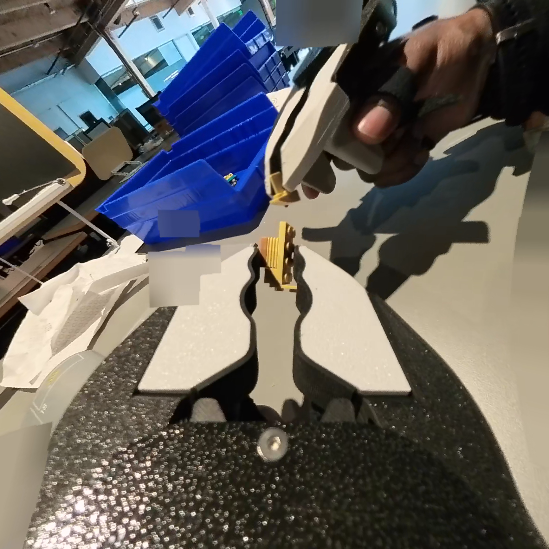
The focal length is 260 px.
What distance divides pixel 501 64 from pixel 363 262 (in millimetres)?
156

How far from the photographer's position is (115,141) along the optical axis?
176.7cm

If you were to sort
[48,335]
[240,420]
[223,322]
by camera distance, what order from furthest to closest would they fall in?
[48,335]
[240,420]
[223,322]

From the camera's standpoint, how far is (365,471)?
0.151ft

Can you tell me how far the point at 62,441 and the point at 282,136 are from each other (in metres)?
0.17

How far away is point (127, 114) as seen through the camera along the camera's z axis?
2544mm

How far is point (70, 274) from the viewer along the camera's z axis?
0.40 meters

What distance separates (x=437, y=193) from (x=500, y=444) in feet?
0.62

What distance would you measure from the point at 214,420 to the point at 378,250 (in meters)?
0.19

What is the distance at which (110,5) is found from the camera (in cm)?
484.9

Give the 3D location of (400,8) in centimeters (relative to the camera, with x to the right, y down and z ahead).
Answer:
(48.4, -101.3, 94.8)

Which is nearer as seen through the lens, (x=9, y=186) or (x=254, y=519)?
(x=254, y=519)

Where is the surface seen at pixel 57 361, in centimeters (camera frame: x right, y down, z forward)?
(-28.2, 11.4, 34.0)

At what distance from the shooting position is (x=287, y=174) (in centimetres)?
13.7

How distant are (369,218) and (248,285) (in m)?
0.19

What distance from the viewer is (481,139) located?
0.24 m

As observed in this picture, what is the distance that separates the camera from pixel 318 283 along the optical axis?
0.324 feet

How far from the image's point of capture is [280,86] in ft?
2.16

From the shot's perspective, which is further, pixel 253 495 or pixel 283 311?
pixel 283 311

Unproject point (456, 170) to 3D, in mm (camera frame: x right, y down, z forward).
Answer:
(168, -96, 230)

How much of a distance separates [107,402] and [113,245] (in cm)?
61.6

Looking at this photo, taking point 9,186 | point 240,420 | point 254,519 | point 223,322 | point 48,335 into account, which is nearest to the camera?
point 254,519

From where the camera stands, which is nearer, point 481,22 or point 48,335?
point 481,22
